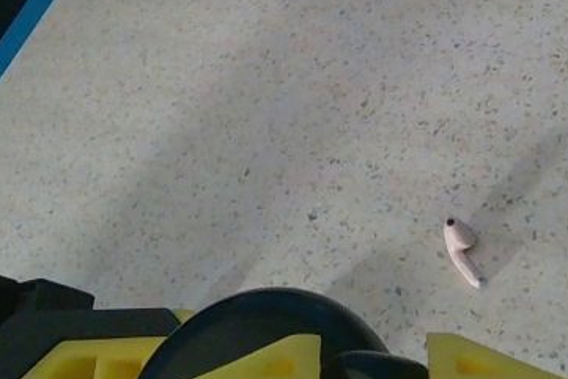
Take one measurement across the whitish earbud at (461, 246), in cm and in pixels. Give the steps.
True size ≈ 2.8 cm
Edge pixels: (456, 219), (469, 282)
Size in pixels = √((469 − 456)² + (282 − 219)²) = 64 px
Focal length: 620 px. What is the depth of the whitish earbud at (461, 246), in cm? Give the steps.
Depth = focal length × true size / size in pixels = 620 × 2.8 / 64 = 27.1 cm
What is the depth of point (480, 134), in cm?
31.5
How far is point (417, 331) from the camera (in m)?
0.278
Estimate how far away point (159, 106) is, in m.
0.465
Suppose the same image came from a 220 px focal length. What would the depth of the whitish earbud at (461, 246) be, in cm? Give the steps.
Depth = focal length × true size / size in pixels = 220 × 2.8 / 64 = 9.6 cm
